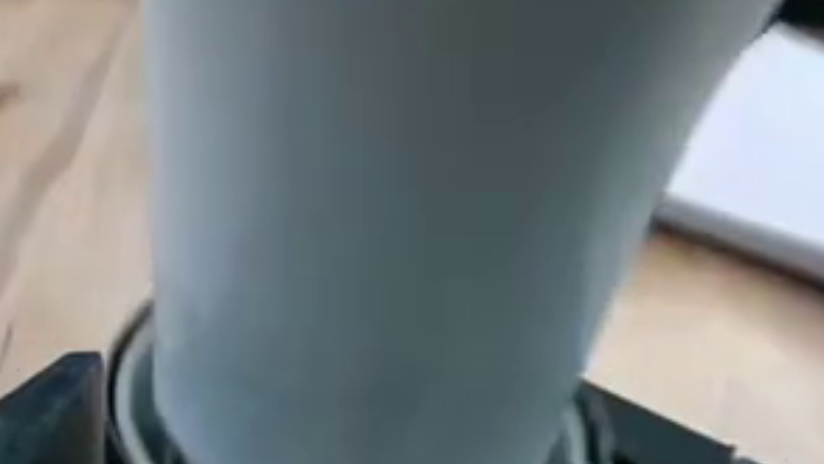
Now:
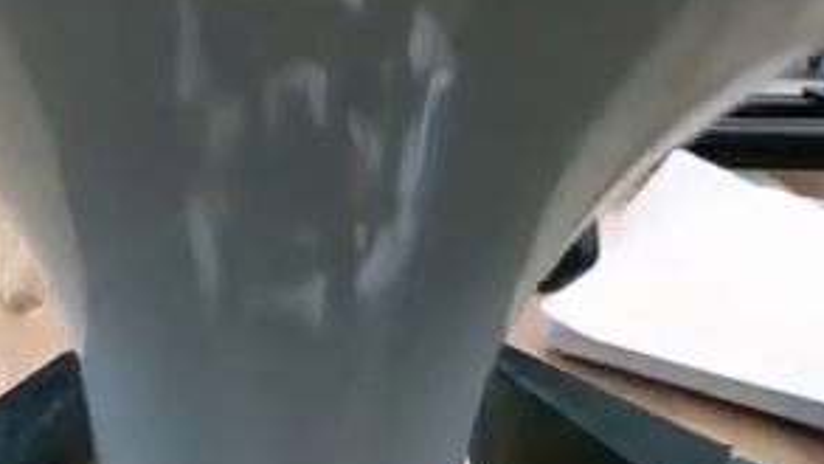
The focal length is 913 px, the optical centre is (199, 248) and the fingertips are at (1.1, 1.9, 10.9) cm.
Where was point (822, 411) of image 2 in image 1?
out of view
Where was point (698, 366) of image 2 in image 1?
[744, 217]
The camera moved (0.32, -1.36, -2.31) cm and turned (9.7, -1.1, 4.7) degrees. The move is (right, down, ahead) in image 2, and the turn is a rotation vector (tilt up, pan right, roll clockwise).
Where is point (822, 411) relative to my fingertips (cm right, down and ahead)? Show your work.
Match in image 1: out of view, so can't triangulate
Depth ≈ 24.0 cm
Right of the camera ≈ 16.6 cm
Down from the camera ≈ 4.4 cm
From the fingertips = (right, down, depth) - fingertips = (16.6, 4.4, 24.0) - (1.1, 1.9, 10.9) = (15.5, 2.5, 13.1) cm
Between the fingers? no
